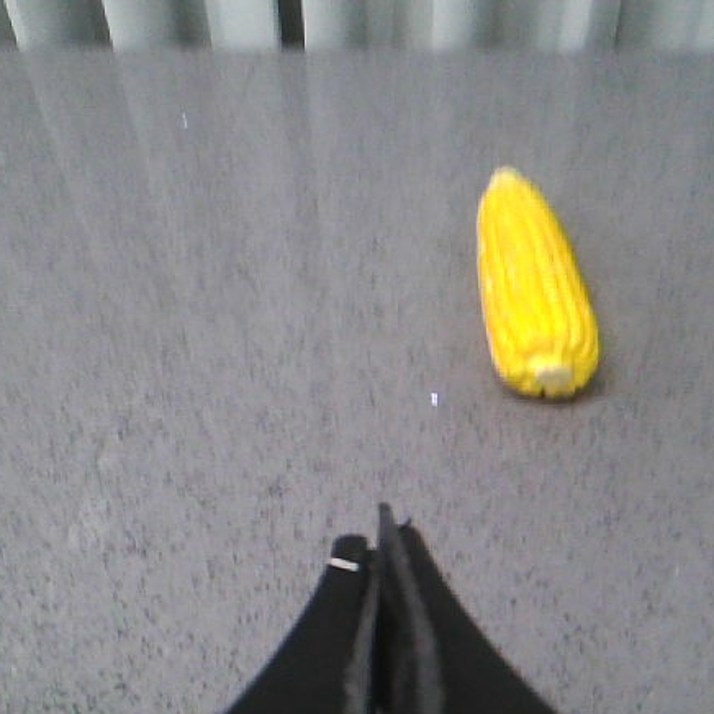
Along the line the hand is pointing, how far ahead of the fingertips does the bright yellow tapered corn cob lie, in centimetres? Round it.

about 28 centimetres

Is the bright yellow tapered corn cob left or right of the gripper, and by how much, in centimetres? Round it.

right by 8 centimetres

